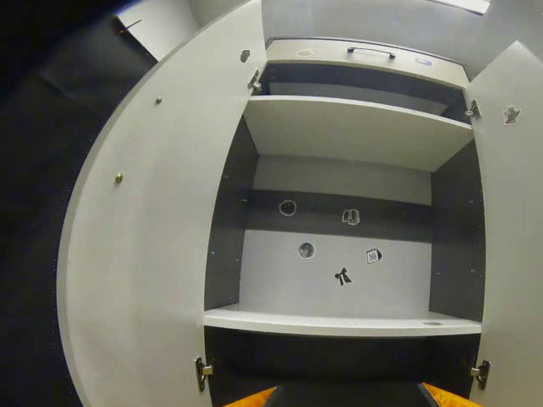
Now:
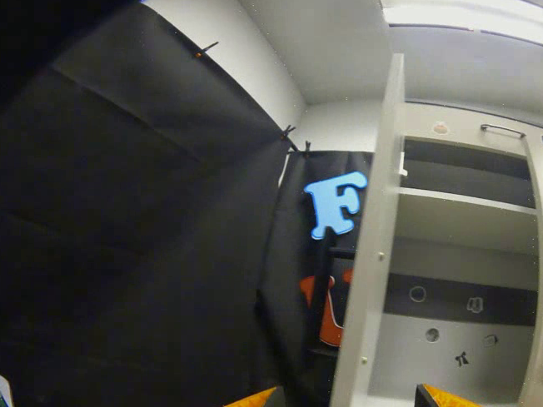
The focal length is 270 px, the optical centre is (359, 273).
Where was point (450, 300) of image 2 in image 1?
[322, 213]
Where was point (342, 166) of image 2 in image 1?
hidden
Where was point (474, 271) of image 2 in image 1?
[347, 184]
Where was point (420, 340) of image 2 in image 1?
[293, 256]
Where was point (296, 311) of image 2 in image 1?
hidden
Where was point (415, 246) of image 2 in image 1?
[283, 161]
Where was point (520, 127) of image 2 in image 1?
[396, 50]
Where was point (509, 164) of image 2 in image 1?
[377, 77]
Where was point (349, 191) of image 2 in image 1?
hidden
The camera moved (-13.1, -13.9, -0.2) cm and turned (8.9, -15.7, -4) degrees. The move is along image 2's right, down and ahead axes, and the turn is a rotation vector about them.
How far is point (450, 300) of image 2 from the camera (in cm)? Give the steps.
Match in image 1: (322, 213)
Lens distortion: too large to triangulate
Depth by eye ≈ 64.0 cm
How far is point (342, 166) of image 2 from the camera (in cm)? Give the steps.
Match in image 1: hidden, so can't triangulate
Depth by eye ≈ 108.0 cm
